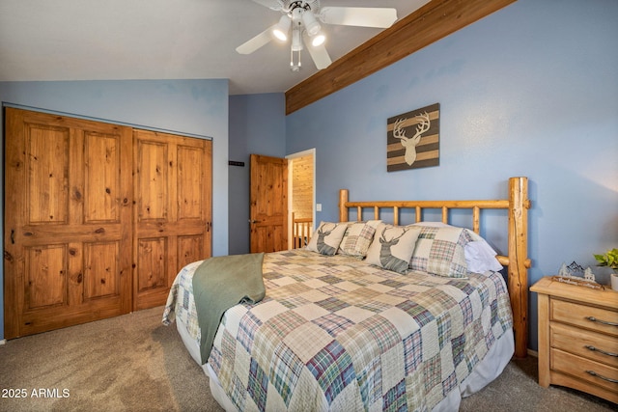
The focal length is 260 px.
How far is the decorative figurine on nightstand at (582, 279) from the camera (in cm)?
173.9
